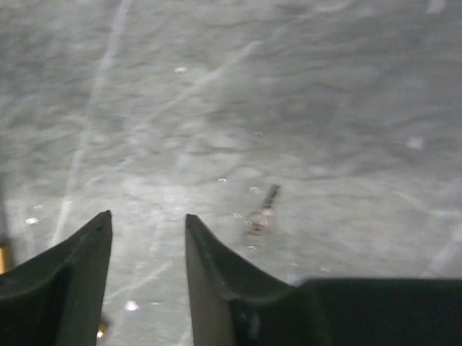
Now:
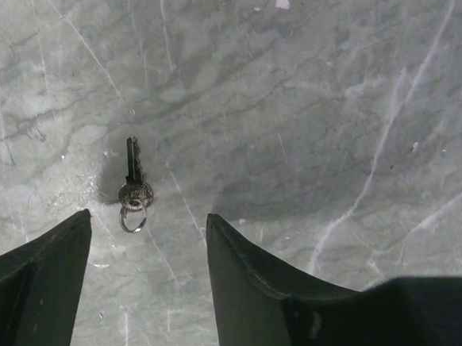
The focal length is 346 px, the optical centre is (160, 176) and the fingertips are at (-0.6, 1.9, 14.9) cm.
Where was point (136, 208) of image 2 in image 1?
[256, 233]
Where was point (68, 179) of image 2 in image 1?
[216, 195]
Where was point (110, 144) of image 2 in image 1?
[259, 184]
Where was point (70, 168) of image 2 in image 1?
[222, 189]
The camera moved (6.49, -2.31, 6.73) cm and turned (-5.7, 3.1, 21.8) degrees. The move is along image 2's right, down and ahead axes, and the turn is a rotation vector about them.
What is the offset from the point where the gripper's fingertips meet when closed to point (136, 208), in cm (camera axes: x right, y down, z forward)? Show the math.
Same point in image 1: (256, 233)
Lens distortion: small
Without the rotation = (256, 233) rotated by (5.7, -3.1, -21.8) degrees = (244, 163)
Parallax in x = 244 − 136 = 108 px
Pixels from centre = 244 − 160 = 84 px
Depth = (focal length × move right − pixels from centre × move ahead) / parallax = (346 × 6.49 − 84 × 6.73) / 108 = (2245.54 − 565.32) / 108 = 1680.22 / 108 = 15.6 cm
Right of the camera = (x − centre x) × depth / focal length = (136 − 160) × 15.6 / 346 = -1.1 cm
Down from the camera = (y − centre y) × depth / focal length = (208 − 176) × 15.6 / 346 = 1.4 cm
From the fingertips = (right, down, depth) − fingertips = (-1.1, 1.4, 15.6) − (-0.6, 1.9, 14.9) = (-0.5, -0.5, 0.7) cm
If I closed now, would that point be between the fingertips? maybe
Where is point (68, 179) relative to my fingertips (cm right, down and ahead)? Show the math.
Same point in image 1: (216, 195)
Lens distortion: small
Without the rotation = (216, 195) rotated by (5.7, -3.1, -21.8) degrees = (194, 143)
Parallax in x = 194 − 68 = 126 px
Pixels from centre = 194 − 160 = 34 px
Depth = (focal length × move right − pixels from centre × move ahead) / parallax = (346 × 6.49 − 34 × 6.73) / 126 = (2245.54 − 228.82) / 126 = 2016.72 / 126 = 16.0 cm
Right of the camera = (x − centre x) × depth / focal length = (68 − 160) × 16.0 / 346 = -4.3 cm
Down from the camera = (y − centre y) × depth / focal length = (179 − 176) × 16.0 / 346 = 0.1 cm
From the fingertips = (right, down, depth) − fingertips = (-4.3, 0.1, 16.0) − (-0.6, 1.9, 14.9) = (-3.7, -1.8, 1.1) cm
If I closed now, would that point be between the fingertips? no
